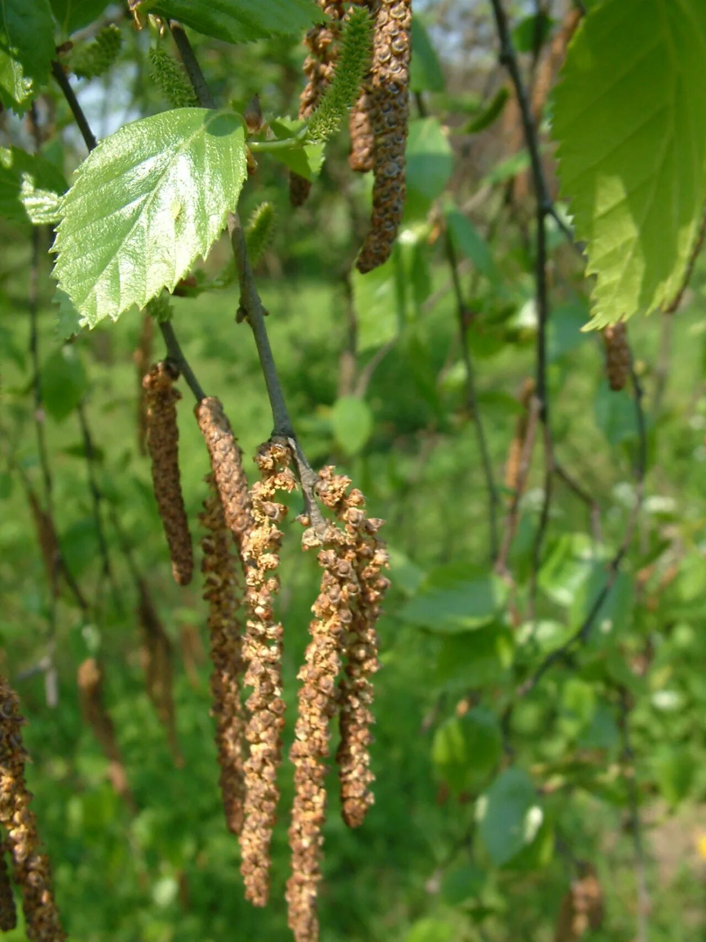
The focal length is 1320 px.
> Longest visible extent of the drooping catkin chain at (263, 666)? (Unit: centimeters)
6.1 cm
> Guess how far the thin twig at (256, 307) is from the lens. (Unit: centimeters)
17.7 cm
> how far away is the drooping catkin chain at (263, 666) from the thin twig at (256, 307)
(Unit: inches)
1.9 in
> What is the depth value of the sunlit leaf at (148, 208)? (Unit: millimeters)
170 mm
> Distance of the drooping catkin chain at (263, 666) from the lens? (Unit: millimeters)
173 mm
